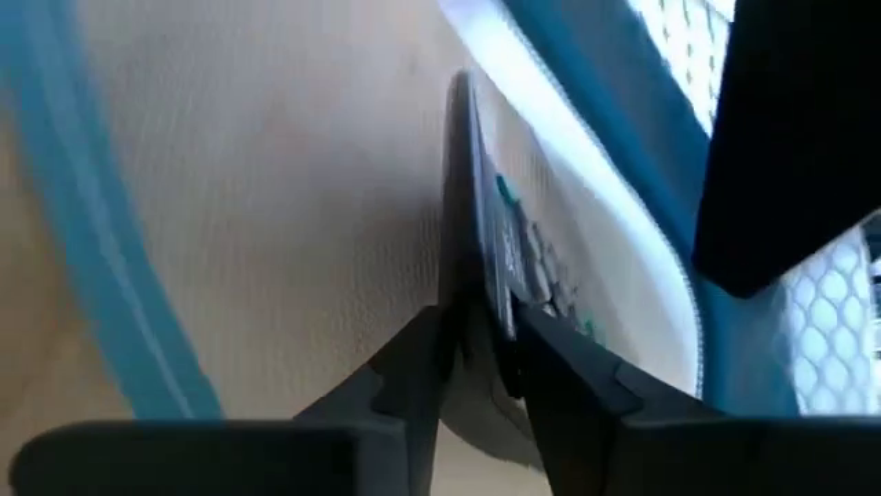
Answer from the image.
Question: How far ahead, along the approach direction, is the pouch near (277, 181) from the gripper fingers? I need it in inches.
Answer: 2.2 inches.

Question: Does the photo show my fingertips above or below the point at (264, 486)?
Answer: Above.

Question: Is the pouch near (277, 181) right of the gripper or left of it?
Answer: Left.

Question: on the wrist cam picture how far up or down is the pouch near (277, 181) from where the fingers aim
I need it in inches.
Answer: Up 0.9 inches.

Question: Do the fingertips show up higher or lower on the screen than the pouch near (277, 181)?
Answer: Lower.

